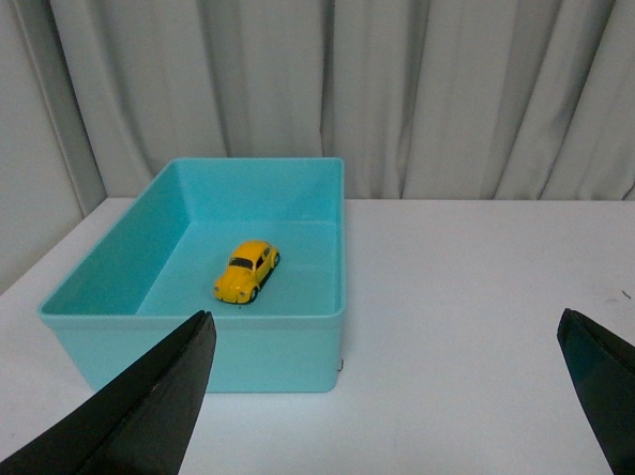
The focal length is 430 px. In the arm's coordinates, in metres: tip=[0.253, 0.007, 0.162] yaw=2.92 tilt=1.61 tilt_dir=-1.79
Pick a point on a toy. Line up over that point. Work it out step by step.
Toy: pixel (246, 272)
Where the gripper would land: below the image
Offset right in the image ≈ -0.106 m
Offset up in the image ≈ 0.301 m
Image right, in the arm's axes = (cos(yaw), sin(yaw)) = (cos(2.92), sin(2.92)) = (-0.976, 0.220)
Image up, in the arm's axes = (-sin(yaw), cos(yaw)) = (-0.220, -0.976)
Move = offset right * image right + offset up * image up = -0.106 * (-0.976, 0.220) + 0.301 * (-0.220, -0.976) = (0.037, -0.317) m
Goal = tip + move = (0.253, 0.007) + (0.037, -0.317) = (0.290, -0.310) m
Length of the move = sqrt(0.037^2 + (-0.317)^2) = 0.319 m
Lined up already (within 0.02 m)? 0.319 >= 0.02, so no
